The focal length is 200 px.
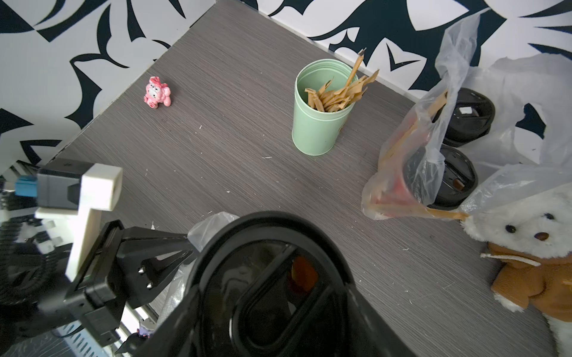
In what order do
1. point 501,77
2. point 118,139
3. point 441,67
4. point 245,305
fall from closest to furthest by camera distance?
point 245,305
point 441,67
point 501,77
point 118,139

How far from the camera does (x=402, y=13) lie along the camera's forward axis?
1.375 ft

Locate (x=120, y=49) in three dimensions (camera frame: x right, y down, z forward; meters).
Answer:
(-0.421, -0.333, 0.546)

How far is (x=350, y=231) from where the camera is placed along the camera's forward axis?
41.8 cm

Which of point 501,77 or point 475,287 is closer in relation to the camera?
point 501,77

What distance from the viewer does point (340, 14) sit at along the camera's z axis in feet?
1.622

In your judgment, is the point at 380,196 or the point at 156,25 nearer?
the point at 380,196

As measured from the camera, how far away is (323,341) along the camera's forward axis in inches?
3.38

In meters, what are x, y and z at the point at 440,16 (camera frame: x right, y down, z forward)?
(0.320, -0.295, 0.386)

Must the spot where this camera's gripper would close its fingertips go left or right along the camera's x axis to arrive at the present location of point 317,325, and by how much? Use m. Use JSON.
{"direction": "right", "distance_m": 0.017}

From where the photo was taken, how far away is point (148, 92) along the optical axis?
19.67 inches

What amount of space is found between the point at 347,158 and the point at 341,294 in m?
0.410

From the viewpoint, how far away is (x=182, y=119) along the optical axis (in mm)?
513

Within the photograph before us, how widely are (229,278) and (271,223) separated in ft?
0.101

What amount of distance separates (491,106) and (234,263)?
0.390m

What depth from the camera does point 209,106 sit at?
52.1cm

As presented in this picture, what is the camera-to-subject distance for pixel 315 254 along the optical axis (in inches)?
3.64

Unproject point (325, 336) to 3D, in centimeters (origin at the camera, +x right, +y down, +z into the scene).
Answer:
(2.1, 6.3, 8.6)

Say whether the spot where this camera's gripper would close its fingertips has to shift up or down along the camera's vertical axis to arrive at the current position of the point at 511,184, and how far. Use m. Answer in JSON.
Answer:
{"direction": "up", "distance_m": 0.047}

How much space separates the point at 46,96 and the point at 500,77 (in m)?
0.878

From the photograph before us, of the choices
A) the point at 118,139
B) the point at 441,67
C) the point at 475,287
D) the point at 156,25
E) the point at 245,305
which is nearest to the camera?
the point at 245,305

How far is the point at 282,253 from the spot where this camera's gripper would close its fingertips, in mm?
18

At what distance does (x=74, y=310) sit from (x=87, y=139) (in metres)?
0.506

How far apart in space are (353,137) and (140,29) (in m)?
0.641

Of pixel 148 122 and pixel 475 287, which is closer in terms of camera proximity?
pixel 475 287

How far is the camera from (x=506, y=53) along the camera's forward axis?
14.45 inches

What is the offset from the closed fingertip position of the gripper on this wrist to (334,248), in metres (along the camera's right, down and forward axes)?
(0.029, -0.019, 0.004)
